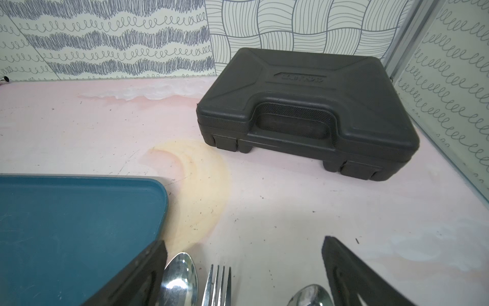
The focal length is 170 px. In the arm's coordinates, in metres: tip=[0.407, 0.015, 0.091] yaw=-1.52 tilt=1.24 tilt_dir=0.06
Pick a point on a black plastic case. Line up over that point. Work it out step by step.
Black plastic case: at (313, 105)
Going straight down, the gripper lands at: (245, 277)
Offset right in the picture ≈ 0.083 m
Offset up in the picture ≈ 0.146 m
Picture right, in the arm's axes = (cos(yaw), sin(yaw)) = (cos(-1.52), sin(-1.52)) = (0.051, -0.999)
Picture up, in the arm's axes = (-sin(yaw), cos(yaw)) = (0.999, 0.051)
Move = offset right · picture right + offset up · picture up = 0.083 · (0.051, -0.999) + 0.146 · (0.999, 0.051) = (0.150, -0.075) m
Goal = tip + move = (0.407, 0.015) + (0.150, -0.075) = (0.557, -0.060) m
Length of the move = √(0.150² + (-0.075)²) = 0.168 m
Lined up already (within 0.02 m)? 0.168 ≥ 0.02, so no
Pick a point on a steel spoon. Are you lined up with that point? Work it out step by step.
Steel spoon: at (179, 288)
Going straight down, the gripper lands at: (245, 277)
Offset right in the picture ≈ -0.051 m
Offset up in the picture ≈ -0.009 m
Picture right, in the arm's axes = (cos(yaw), sin(yaw)) = (cos(-1.52), sin(-1.52)) = (0.051, -0.999)
Picture up, in the arm's axes = (-sin(yaw), cos(yaw)) = (0.999, 0.051)
Move = offset right · picture right + offset up · picture up = -0.051 · (0.051, -0.999) + (-0.009) · (0.999, 0.051) = (-0.012, 0.050) m
Goal = tip + move = (0.407, 0.015) + (-0.012, 0.050) = (0.395, 0.065) m
Length of the move = √((-0.012)² + 0.050²) = 0.051 m
Lined up (within 0.02 m)? 0.051 ≥ 0.02, so no
